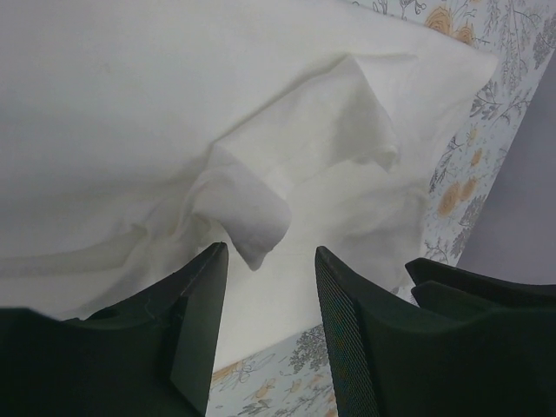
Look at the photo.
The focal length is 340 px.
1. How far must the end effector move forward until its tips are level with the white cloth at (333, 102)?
0.072 m
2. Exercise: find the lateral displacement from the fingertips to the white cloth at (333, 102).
0.032 m right
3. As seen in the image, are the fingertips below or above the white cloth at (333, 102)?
below
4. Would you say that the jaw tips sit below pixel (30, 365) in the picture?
no
